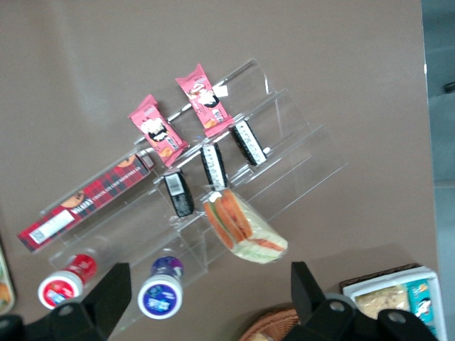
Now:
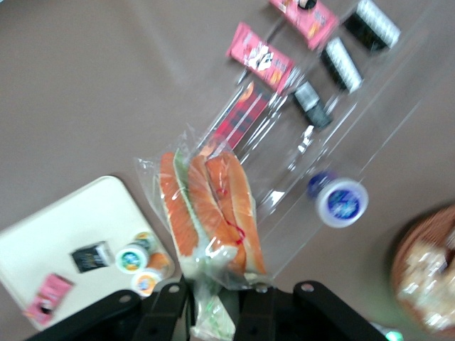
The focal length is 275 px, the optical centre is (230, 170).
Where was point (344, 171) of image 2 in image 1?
[213, 251]
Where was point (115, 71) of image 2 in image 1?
[19, 90]
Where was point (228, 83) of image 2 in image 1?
[129, 140]
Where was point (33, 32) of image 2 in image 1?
out of view
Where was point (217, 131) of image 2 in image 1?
[88, 187]
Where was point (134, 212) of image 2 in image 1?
out of view
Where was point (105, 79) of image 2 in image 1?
[6, 94]
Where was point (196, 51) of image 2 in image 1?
[108, 101]
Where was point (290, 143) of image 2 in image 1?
[171, 212]
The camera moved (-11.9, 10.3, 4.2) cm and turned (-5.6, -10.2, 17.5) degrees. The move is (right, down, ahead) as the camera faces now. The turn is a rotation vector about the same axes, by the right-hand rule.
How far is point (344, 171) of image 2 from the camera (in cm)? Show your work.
Match in image 1: (213, 251)
Lens distortion: small
Corrected for the turn = (213, 251) rotated by (5.6, 10.2, -17.5) degrees = (282, 218)
Shift in x = 282 - 344 = -62 px
Pixels from centre = 282 - 230 = 52 px
Depth = (focal length × move right - pixels from centre × move ahead) / shift = (275 × (-11.9) - 52 × 4.2) / (-62) = (-3272.5 - 218.4) / (-62) = -3490.9 / (-62) = 56.3 cm
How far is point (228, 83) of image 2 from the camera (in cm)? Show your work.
Match in image 1: (129, 140)
Lens distortion: small
Corrected for the turn = (129, 140) rotated by (5.6, 10.2, -17.5) degrees = (172, 138)
Shift in x = 172 - 228 = -56 px
Pixels from centre = 172 - 230 = -58 px
Depth = (focal length × move right - pixels from centre × move ahead) / shift = (275 × (-11.9) - (-58) × 4.2) / (-56) = (-3272.5 - (-243.6)) / (-56) = -3028.9 / (-56) = 54.1 cm
